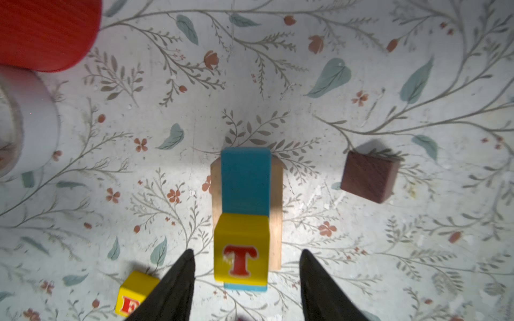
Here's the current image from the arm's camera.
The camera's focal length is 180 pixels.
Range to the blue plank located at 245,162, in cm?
10.4 centimeters.
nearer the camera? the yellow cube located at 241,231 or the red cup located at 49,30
The yellow cube.
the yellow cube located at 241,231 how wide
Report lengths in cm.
2.8 centimeters.
